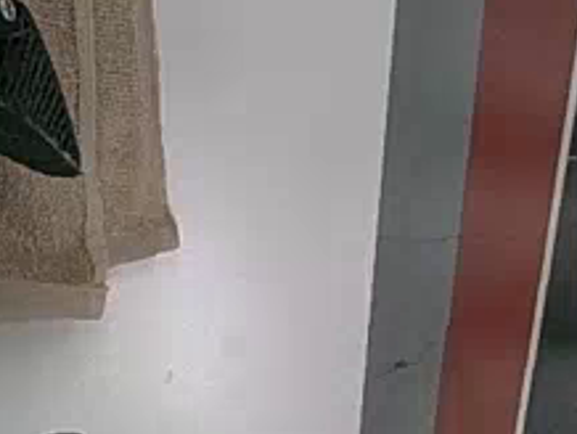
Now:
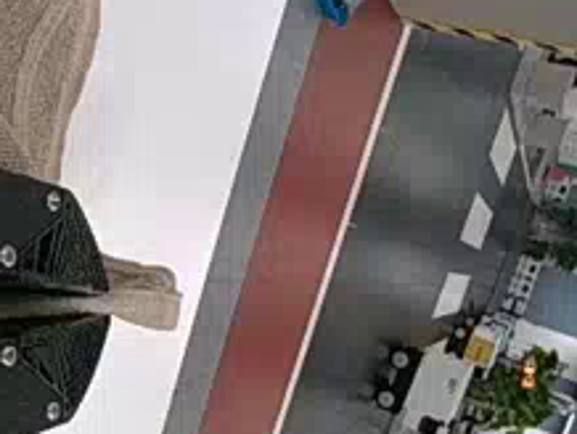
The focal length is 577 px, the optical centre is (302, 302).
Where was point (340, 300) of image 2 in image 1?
[573, 246]
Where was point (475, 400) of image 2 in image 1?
out of view
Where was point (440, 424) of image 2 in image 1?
out of view
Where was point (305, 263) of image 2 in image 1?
[524, 211]
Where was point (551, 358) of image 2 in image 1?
out of view
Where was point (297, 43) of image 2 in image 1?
out of view
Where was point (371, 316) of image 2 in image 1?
out of view
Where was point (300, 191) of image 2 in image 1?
[503, 132]
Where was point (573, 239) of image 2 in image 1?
out of view
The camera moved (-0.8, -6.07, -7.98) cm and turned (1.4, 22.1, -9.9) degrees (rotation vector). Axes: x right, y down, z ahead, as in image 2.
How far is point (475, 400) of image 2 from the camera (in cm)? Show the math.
Match in image 1: out of view, so can't triangulate
Depth ≈ 831.2 cm
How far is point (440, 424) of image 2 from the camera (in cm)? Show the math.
Match in image 1: out of view, so can't triangulate
Depth ≈ 486.4 cm
